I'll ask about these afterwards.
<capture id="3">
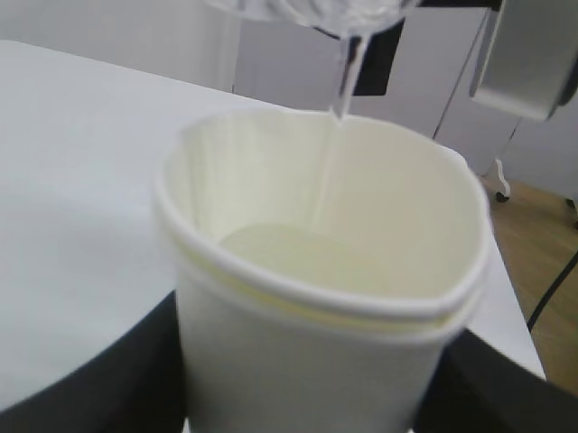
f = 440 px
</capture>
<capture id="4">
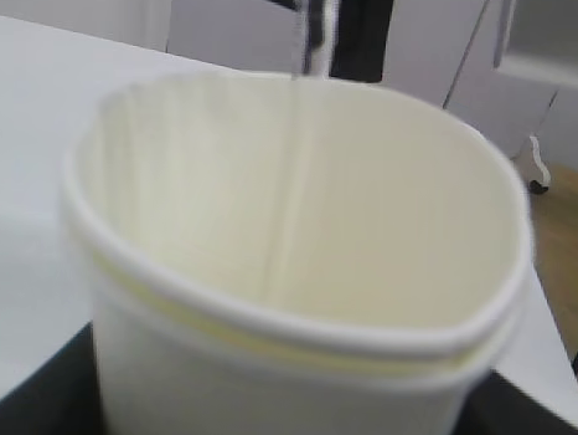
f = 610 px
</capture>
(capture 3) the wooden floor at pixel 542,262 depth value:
158.8 centimeters
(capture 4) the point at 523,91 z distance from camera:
187.0 centimeters
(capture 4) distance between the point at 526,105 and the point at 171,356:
200.2 centimeters
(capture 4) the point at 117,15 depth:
126.3 centimeters
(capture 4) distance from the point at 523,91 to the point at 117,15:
122.1 centimeters
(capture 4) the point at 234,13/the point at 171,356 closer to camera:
the point at 171,356
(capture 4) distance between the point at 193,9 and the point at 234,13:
11.6 centimeters
